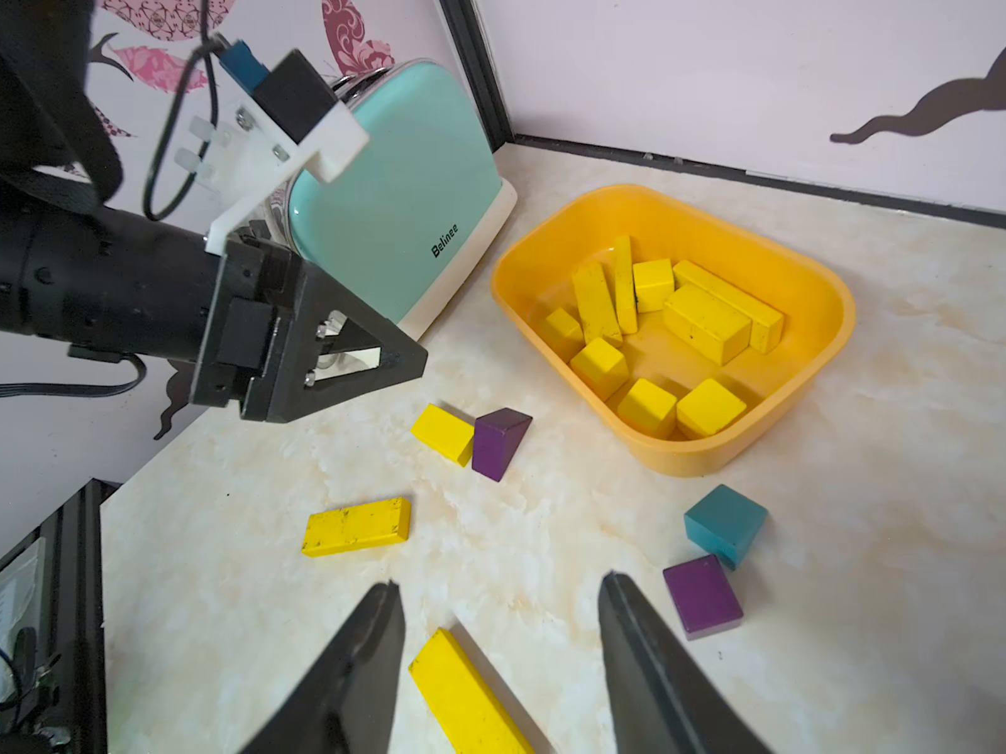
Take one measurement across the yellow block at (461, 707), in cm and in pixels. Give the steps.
Physical size ≈ 3.4 cm
Edges: (440, 723), (489, 688)
Size in the image = sqrt((489 - 440)^2 + (723 - 688)^2) = 60 px
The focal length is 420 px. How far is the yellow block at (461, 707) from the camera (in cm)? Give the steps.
Distance from the camera = focal length * physical size / size in the image = 420 * 3.4 / 60 = 23.8 cm
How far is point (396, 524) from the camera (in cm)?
32.6
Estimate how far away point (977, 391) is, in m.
0.26
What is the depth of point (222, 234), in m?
0.18
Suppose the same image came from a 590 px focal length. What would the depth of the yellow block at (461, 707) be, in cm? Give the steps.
Distance from the camera = focal length * physical size / size in the image = 590 * 3.4 / 60 = 33.4 cm
